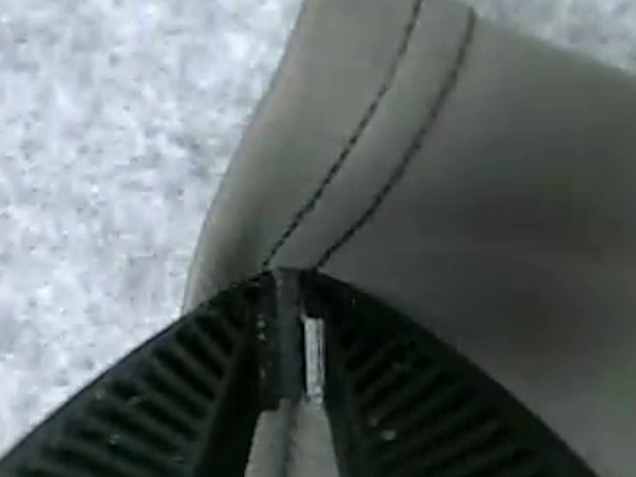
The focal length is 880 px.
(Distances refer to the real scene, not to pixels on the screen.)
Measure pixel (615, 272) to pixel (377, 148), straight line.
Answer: Approx. 3.6 cm
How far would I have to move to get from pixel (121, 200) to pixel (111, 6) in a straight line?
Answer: Approx. 2.6 cm
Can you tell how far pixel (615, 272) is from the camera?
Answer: Approx. 11.8 cm
